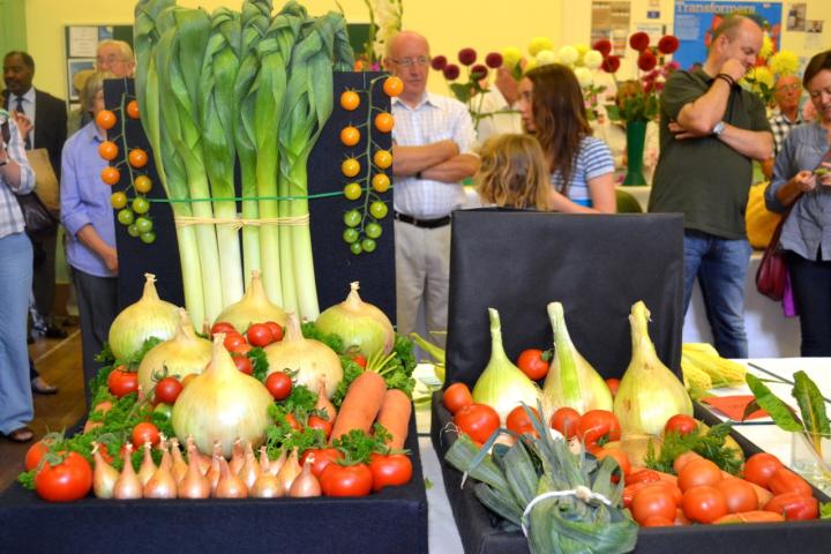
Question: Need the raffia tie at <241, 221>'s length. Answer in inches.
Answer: 12

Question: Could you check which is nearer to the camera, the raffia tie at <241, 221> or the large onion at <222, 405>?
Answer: large onion

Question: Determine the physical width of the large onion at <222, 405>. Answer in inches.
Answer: 7

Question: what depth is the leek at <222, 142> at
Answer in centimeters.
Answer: 328

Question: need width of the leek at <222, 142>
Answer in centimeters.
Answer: 7

